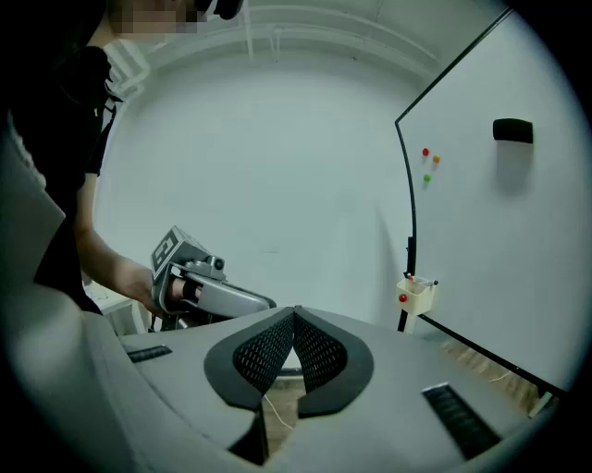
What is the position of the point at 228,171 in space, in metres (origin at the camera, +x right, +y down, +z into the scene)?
(-0.464, -0.437, 0.837)

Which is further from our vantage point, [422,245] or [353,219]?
[353,219]

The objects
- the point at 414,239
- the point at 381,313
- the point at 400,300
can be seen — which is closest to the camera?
the point at 400,300

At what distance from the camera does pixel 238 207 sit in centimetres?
84.1

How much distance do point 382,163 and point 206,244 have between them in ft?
4.687

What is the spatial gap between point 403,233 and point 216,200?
4.581ft

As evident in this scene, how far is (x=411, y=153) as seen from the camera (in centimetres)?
44.7

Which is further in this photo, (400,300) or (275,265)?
(275,265)

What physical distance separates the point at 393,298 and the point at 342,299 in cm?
47.1

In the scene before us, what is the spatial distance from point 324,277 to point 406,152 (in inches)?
32.46

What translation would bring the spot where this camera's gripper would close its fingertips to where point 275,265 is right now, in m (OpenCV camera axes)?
(-0.129, 0.132, 0.749)

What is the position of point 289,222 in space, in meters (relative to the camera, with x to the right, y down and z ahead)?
(-0.050, -0.088, 0.870)

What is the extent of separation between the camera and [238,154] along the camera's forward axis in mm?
844

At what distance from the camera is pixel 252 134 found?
85.6 centimetres

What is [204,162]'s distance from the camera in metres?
0.821

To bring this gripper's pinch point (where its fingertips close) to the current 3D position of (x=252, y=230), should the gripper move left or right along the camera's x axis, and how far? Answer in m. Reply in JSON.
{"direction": "left", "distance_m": 0.267}

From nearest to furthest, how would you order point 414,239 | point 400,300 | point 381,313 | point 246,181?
point 400,300 → point 414,239 → point 246,181 → point 381,313

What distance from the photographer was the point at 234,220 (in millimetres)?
837

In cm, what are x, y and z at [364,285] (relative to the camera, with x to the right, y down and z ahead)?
(48.7, 35.2, 91.6)

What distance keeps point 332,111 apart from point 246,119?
2.312ft

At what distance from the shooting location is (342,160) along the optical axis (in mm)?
914

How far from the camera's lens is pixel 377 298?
36.52 inches

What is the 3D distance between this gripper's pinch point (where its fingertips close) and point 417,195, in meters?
0.646

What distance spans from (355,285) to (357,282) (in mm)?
29

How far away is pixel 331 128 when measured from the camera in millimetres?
914

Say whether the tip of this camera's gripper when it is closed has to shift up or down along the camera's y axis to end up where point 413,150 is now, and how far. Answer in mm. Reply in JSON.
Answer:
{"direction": "up", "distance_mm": 413}

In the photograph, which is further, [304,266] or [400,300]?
[304,266]
